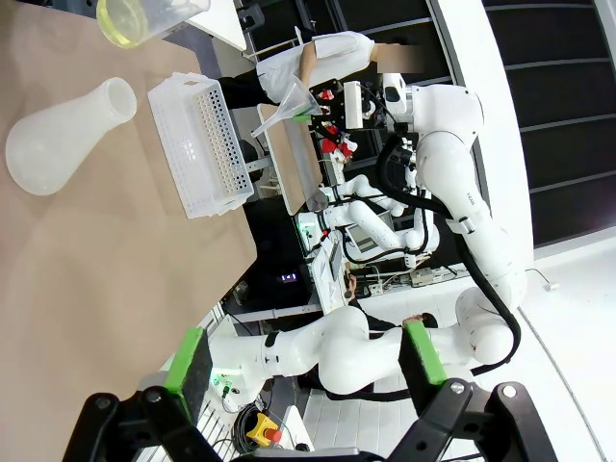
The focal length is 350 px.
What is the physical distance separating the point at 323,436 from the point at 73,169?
314.1cm

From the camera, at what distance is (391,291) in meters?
4.591

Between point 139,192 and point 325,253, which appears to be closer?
point 139,192

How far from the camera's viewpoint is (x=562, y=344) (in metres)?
2.769

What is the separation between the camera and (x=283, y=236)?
2.101 meters

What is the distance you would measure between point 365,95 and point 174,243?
41.3 centimetres

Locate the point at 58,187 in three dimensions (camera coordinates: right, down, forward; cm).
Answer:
(-29.4, -6.0, 33.6)

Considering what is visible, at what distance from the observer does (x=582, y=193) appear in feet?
12.658

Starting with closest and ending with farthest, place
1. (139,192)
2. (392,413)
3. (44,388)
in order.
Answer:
1. (44,388)
2. (139,192)
3. (392,413)

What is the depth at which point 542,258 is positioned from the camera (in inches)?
163.67

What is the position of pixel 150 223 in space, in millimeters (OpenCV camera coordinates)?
(-260, -24, 541)

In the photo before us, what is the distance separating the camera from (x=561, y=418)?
206.0 cm

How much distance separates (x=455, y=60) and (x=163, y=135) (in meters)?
4.100

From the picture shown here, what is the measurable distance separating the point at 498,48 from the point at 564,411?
158.69 inches

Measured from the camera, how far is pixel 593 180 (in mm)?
3762

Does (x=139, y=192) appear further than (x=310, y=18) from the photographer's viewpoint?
No

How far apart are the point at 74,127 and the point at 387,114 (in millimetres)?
467

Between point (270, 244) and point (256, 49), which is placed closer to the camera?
point (270, 244)

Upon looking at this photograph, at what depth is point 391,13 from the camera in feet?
12.040

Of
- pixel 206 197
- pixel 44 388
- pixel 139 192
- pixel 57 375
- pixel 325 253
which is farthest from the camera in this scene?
pixel 325 253

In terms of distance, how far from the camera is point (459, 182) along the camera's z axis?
0.510 m

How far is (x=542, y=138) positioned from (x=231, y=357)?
4.700 m

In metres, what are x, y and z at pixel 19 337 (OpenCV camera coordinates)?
(-0.302, 0.104, 0.266)
